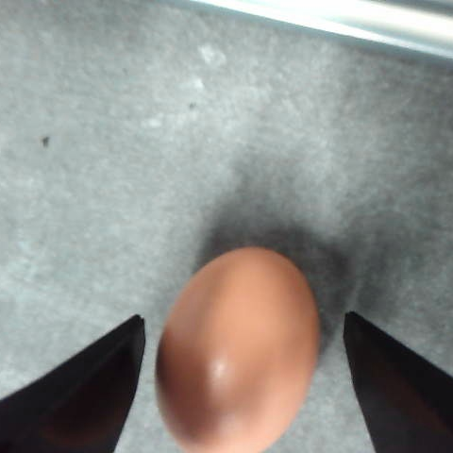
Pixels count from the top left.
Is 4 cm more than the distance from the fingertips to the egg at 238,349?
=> yes
